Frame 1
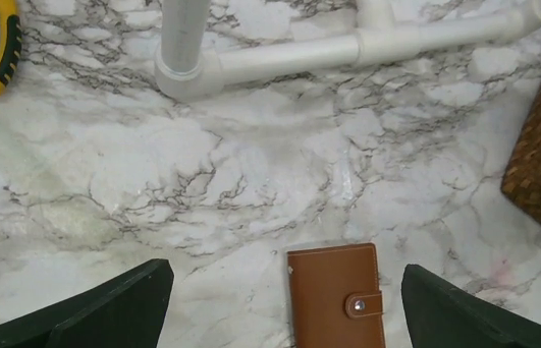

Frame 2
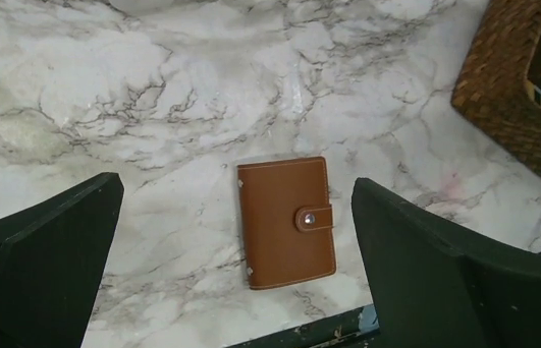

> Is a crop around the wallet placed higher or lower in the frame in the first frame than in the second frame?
lower
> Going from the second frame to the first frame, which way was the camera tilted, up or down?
up
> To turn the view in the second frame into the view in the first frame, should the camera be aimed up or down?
up
